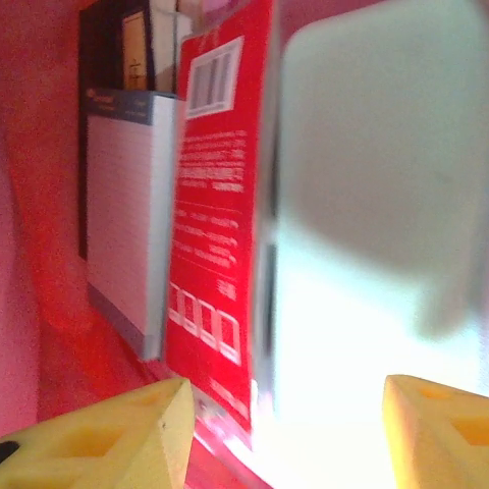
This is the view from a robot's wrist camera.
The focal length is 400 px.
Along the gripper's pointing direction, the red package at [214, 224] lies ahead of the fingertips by 3 inches.
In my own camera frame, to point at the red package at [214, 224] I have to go up.
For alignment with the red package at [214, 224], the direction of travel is left.
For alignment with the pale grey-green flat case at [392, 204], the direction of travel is right.
